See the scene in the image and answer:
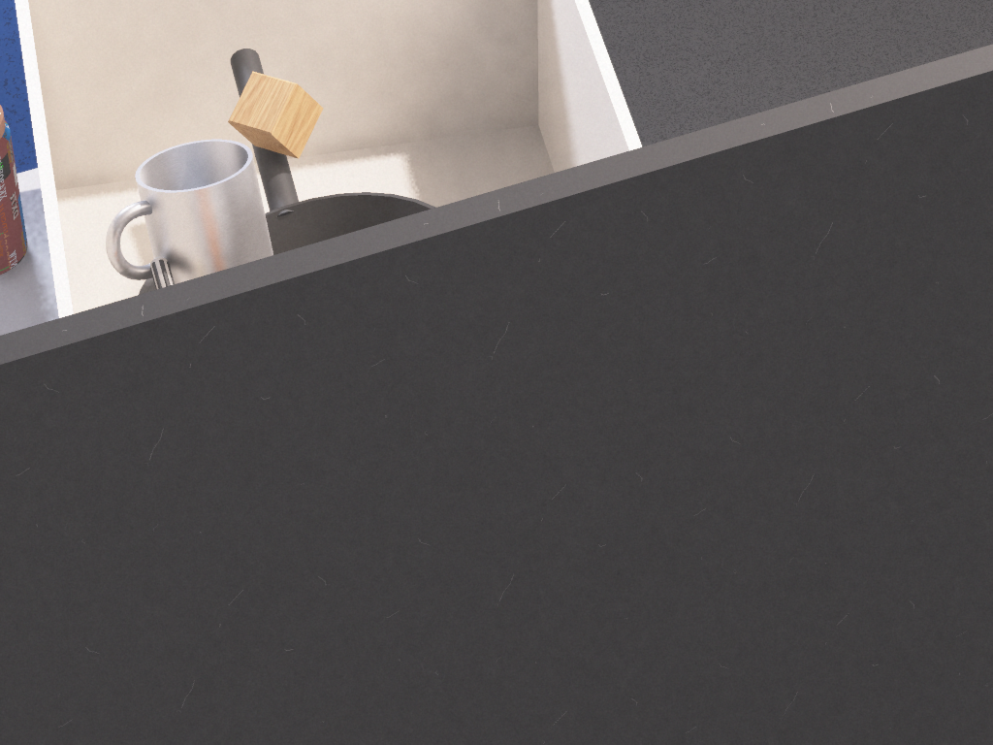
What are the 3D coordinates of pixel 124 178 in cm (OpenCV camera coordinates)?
(-28.9, -15.0, 240.9)

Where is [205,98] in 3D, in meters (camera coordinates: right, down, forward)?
(-0.223, -0.209, 2.372)

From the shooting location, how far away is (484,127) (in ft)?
8.020

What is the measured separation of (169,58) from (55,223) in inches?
13.25

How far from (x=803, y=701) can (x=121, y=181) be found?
763 millimetres

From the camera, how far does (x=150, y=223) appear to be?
2100 millimetres

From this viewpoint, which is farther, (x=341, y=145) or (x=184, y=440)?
(x=341, y=145)

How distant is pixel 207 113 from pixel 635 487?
2.483ft

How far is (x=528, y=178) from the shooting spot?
94.70 inches

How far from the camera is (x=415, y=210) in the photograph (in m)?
2.152

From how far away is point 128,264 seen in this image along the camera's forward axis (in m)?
2.093

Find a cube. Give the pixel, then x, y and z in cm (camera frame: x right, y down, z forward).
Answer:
[275,114], at (-15.5, -18.1, 218.2)

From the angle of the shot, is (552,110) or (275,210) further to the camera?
(552,110)

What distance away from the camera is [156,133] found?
2.386m

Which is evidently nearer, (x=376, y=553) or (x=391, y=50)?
(x=376, y=553)

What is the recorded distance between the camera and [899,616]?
6.302 ft

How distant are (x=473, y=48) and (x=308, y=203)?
0.883 feet

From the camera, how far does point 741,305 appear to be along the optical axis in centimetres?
167.9
